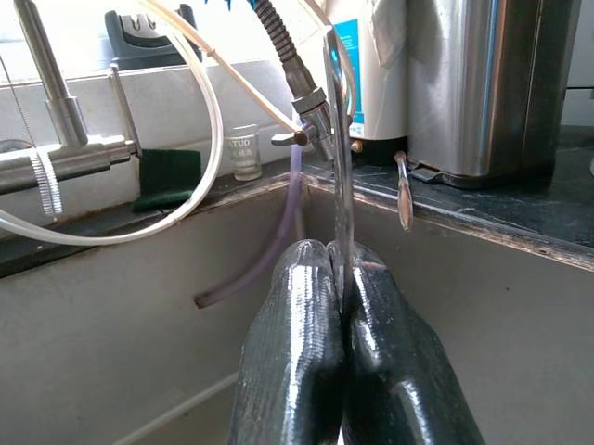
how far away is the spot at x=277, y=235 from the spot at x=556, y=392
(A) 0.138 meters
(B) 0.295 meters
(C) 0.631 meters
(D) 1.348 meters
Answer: B
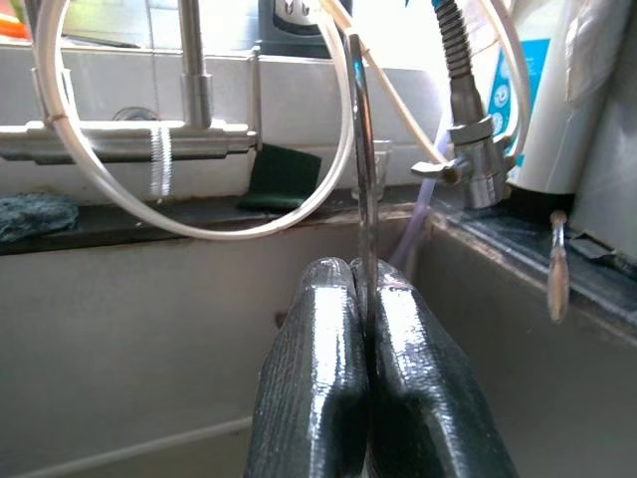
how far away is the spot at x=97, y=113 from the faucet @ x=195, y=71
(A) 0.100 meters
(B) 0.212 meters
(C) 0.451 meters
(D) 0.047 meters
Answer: A
